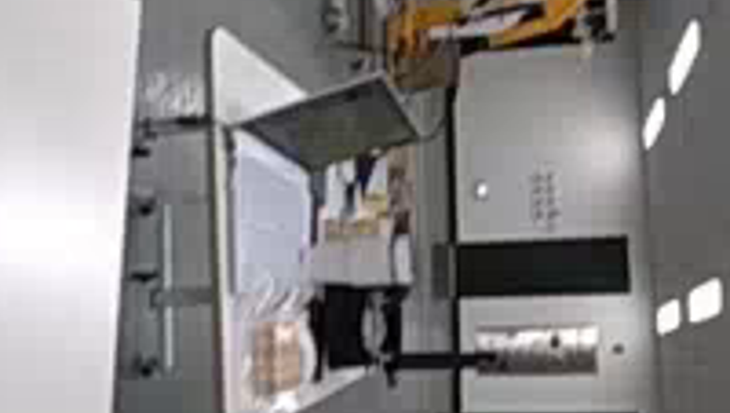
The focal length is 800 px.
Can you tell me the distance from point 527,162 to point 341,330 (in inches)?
312.53

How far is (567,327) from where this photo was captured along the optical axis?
8850 millimetres

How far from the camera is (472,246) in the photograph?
9.237 m

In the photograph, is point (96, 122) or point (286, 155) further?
point (286, 155)

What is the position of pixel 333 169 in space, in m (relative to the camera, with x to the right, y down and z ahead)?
(-0.066, -0.078, 1.719)

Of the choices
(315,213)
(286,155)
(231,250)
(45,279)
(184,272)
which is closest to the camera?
(45,279)

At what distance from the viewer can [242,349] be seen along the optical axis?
3.700ft

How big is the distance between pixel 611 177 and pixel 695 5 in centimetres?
271.2

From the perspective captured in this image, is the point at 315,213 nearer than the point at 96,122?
No

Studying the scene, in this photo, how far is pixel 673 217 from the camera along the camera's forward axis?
755.8 cm

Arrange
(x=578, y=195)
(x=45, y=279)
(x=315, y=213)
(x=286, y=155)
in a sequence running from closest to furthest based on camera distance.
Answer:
(x=45, y=279) < (x=286, y=155) < (x=315, y=213) < (x=578, y=195)

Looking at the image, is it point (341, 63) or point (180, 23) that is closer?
point (180, 23)

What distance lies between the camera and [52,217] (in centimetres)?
52.6

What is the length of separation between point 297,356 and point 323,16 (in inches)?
136.25

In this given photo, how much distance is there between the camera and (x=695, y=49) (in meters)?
6.619

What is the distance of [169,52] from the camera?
260.8 centimetres

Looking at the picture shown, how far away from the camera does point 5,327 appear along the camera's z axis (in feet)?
1.545

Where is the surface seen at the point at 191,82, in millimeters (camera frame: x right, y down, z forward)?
(-592, -423, 2741)

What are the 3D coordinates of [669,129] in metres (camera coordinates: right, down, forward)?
(2.951, -0.741, 7.623)

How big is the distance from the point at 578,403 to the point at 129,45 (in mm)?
8759

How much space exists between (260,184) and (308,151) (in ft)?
0.487

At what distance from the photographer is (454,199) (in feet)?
30.699

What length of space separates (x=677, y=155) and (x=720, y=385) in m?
2.314
